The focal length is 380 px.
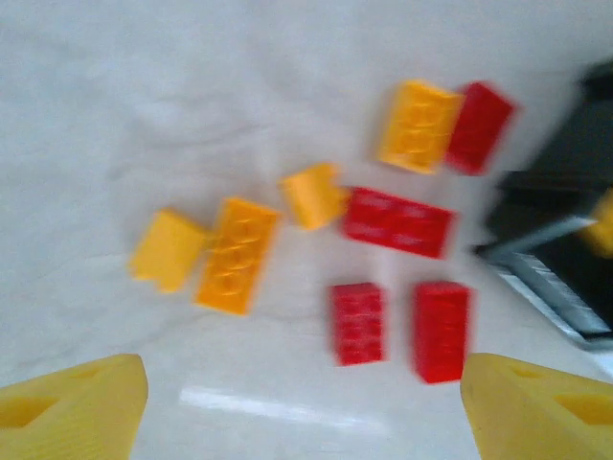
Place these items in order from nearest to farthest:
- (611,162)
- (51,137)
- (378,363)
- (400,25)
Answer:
(611,162)
(51,137)
(400,25)
(378,363)

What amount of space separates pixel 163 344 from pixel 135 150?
4.65 inches

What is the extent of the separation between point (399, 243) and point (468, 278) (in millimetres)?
74

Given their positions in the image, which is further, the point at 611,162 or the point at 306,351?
the point at 306,351

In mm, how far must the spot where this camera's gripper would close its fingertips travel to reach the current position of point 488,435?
43

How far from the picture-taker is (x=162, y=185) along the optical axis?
0.715ft

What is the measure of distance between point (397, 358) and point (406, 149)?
0.14 metres

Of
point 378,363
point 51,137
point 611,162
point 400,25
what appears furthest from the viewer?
point 378,363

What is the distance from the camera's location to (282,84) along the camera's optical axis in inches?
8.69

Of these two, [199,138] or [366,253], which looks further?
[366,253]

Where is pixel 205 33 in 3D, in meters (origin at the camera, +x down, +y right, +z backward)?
(-0.111, -0.053, -0.209)

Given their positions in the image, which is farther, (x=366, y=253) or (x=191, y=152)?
(x=366, y=253)

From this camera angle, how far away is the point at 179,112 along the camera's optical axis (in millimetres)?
213

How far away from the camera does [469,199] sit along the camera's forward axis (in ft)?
0.83

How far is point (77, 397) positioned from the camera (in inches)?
2.68

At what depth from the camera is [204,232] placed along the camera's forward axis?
0.699ft

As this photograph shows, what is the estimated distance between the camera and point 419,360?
251 mm

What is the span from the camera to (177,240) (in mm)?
208

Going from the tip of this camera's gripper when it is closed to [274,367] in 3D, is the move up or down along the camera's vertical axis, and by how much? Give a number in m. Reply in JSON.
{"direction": "down", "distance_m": 0.055}

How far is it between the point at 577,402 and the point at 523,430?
0.45 inches

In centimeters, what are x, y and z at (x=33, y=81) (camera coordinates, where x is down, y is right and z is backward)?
(-7.9, -14.3, -19.8)

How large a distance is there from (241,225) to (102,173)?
8.4 centimetres

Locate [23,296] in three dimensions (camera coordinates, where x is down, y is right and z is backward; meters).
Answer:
(0.038, -0.160, -0.214)

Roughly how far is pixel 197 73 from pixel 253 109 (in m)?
0.04

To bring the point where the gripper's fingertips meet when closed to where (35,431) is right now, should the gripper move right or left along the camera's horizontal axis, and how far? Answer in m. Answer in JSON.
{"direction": "left", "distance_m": 0.042}

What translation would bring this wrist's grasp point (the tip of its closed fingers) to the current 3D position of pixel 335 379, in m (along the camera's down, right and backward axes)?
(0.066, 0.023, -0.165)

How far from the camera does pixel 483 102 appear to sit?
221 millimetres
